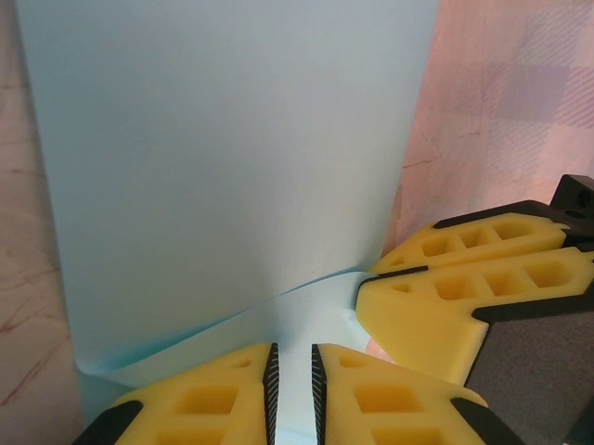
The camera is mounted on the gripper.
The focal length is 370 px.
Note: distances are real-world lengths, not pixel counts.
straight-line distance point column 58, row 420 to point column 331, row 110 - 8.2 cm
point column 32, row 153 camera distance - 4.7 cm
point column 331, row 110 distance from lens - 8.6 cm
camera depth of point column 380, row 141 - 10.5 cm
